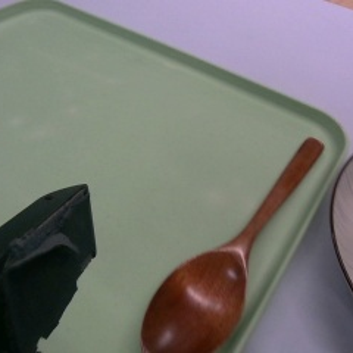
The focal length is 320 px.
<question>So which is further, the green tray seen at (58, 140) or the spot at pixel (214, 320)?</question>
<answer>the green tray seen at (58, 140)</answer>
<question>So which is further, the spot at pixel (50, 291) or the brown wooden spoon seen at (232, 258)?</question>
<answer>the brown wooden spoon seen at (232, 258)</answer>
<question>So which is further, the spot at pixel (151, 281) or the spot at pixel (219, 315)?</question>
<answer>the spot at pixel (151, 281)</answer>
<question>So which is further, the spot at pixel (241, 74) or the spot at pixel (128, 195)?</question>
<answer>the spot at pixel (241, 74)</answer>
<question>The spot at pixel (217, 286) — depth? [inches]</question>
<answer>approximately 6.2 inches</answer>
